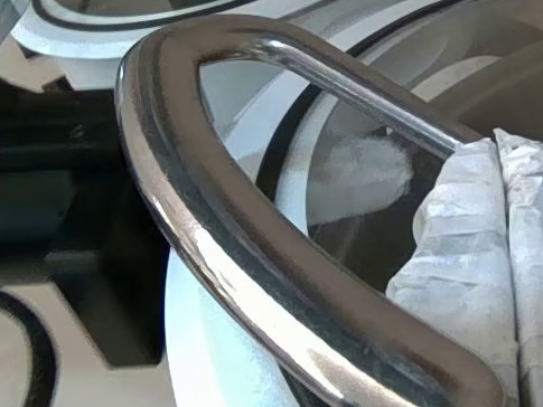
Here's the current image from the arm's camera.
Query: The spot at (87, 7) and the spot at (43, 224): which of them is farther from the lens?
Result: The spot at (87, 7).
Query: Less than 0.099 m from the camera: is that where the spot at (111, 181) is?
Result: No.
Query: what is distance of the spot at (495, 60) to the camera
I need it in meters.
Result: 0.268 m.
Query: How far from the camera would you say the spot at (132, 324) is in meters?
Result: 0.234 m.
Query: What's the distance from my viewpoint to the spot at (125, 328) in meters?
Result: 0.234 m.
Query: How far is the spot at (99, 293) from me, looking through this camera in meters?
Result: 0.224 m.
